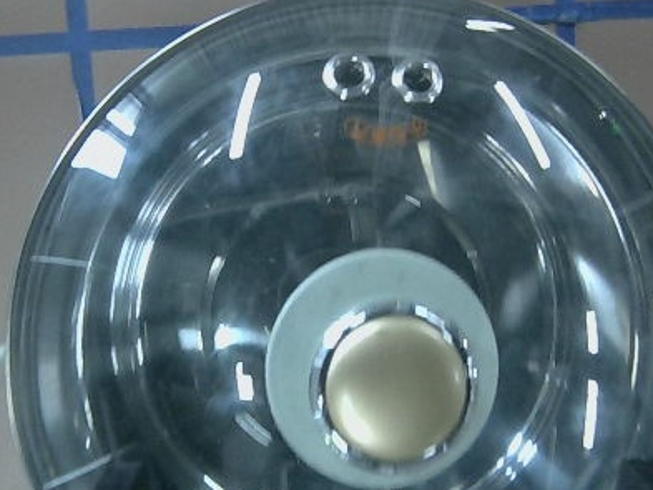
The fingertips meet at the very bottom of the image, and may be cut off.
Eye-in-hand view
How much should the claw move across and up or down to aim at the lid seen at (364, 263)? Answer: 0.002 m to the left; 0.037 m up.
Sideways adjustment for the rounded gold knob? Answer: 0.007 m to the right.
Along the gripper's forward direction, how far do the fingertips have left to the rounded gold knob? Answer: 0.046 m.
